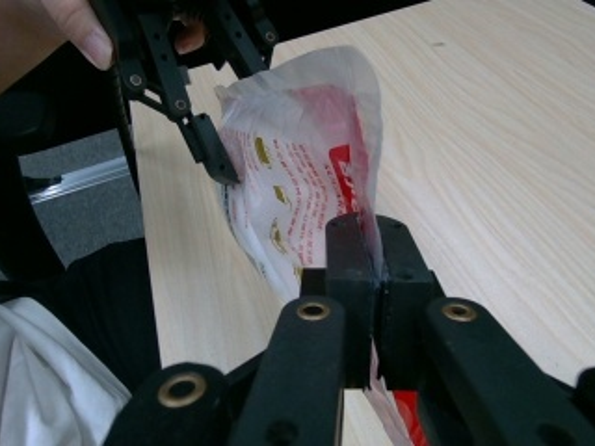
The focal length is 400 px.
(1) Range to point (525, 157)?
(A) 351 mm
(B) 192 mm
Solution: (A) 351 mm
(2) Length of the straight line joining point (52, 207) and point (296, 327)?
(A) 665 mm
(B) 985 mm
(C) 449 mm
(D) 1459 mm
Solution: (D) 1459 mm
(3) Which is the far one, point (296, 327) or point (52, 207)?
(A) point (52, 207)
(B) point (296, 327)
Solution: (A) point (52, 207)
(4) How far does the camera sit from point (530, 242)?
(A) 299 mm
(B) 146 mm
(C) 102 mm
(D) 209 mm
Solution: (A) 299 mm
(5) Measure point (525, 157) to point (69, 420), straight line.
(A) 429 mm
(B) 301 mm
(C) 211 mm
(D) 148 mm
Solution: (A) 429 mm
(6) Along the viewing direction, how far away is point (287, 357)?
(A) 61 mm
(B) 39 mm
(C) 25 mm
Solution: (A) 61 mm
